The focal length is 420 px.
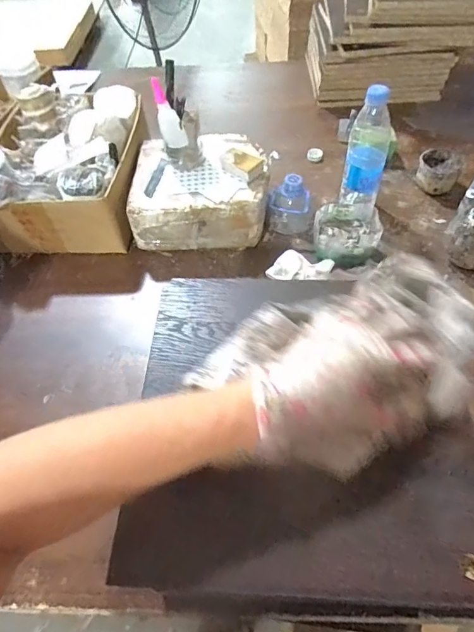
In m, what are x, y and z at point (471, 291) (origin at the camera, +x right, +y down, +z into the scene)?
(0.364, -0.039, 0.652)

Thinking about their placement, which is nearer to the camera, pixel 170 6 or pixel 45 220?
pixel 45 220

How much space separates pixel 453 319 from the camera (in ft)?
1.215

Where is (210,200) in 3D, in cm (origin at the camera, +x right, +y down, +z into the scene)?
(-4.3, -18.4, 66.7)

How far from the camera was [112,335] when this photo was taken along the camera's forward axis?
0.645m

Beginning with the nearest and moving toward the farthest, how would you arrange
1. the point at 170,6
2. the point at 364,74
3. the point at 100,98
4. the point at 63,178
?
1. the point at 63,178
2. the point at 100,98
3. the point at 364,74
4. the point at 170,6

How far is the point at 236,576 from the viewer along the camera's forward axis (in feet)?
0.994

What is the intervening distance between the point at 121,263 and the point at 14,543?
0.546 m

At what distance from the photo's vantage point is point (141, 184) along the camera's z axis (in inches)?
27.51

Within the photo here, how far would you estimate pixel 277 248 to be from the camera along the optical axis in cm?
73.3

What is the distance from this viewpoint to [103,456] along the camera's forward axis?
0.268m

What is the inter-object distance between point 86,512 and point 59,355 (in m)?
0.393

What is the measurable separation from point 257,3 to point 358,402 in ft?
8.191

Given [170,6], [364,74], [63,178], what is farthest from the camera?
[170,6]

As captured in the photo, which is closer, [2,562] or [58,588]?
[2,562]

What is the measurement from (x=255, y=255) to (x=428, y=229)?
31.1cm

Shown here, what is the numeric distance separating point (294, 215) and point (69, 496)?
1.933ft

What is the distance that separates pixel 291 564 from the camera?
0.308 m

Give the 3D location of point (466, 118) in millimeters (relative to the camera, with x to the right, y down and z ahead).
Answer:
(487, -419, 890)

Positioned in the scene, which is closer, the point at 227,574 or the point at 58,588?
the point at 227,574

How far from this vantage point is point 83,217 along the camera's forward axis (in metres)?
0.688

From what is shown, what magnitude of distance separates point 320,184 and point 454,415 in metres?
0.595

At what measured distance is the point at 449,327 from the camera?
0.367 metres
